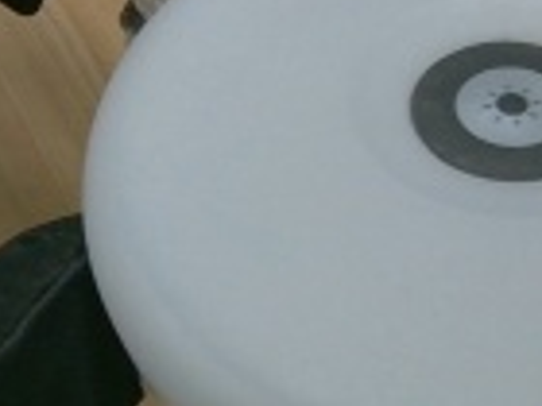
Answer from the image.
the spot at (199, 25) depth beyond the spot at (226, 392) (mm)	21
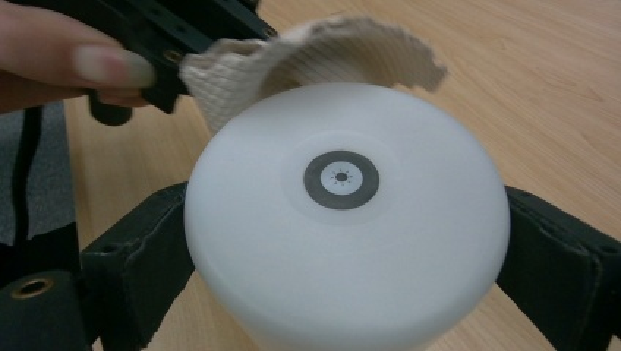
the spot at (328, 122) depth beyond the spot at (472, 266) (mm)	21
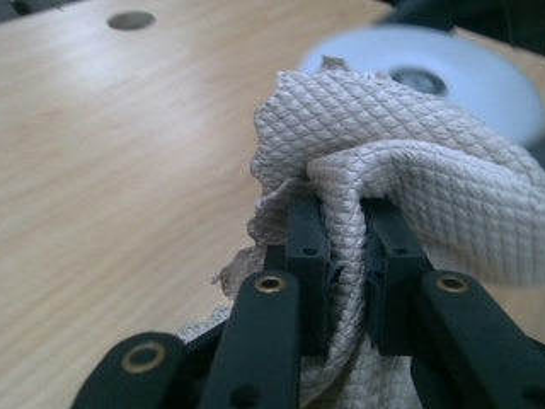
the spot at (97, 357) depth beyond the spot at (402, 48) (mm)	57
